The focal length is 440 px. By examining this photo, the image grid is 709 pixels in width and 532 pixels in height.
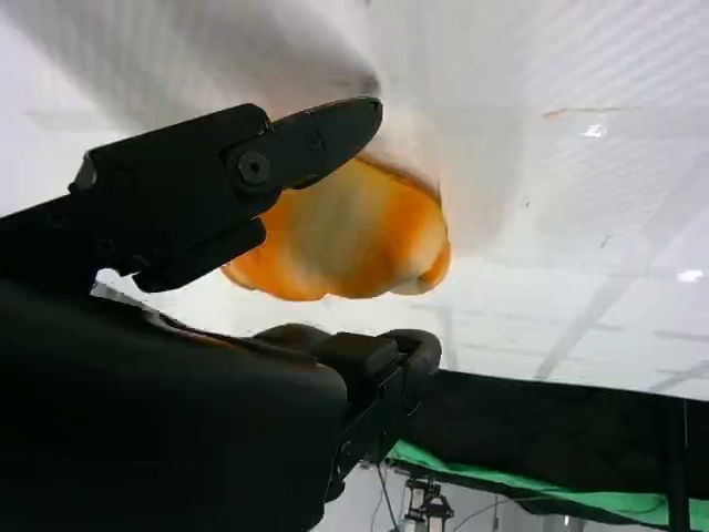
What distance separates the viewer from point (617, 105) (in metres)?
0.120

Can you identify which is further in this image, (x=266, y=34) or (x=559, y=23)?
(x=266, y=34)

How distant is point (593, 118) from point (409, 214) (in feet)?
0.223

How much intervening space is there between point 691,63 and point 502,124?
0.159 feet

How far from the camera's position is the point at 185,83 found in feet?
0.505

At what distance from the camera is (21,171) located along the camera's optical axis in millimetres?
236

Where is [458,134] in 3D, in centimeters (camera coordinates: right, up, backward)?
(3.5, 4.6, -14.8)

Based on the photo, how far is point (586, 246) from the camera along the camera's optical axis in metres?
0.192

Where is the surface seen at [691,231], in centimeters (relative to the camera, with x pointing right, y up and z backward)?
(12.8, 1.5, -16.3)

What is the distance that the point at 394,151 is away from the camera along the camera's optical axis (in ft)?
0.539

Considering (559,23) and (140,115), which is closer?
(559,23)

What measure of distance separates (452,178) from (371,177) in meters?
0.034

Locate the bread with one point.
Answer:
(343, 237)

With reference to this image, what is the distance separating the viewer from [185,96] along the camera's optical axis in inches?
6.32

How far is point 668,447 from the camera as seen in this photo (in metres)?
0.641

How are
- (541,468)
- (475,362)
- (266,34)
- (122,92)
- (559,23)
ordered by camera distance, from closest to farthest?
(559,23), (266,34), (122,92), (475,362), (541,468)

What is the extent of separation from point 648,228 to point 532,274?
0.068m

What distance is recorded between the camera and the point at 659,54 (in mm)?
104
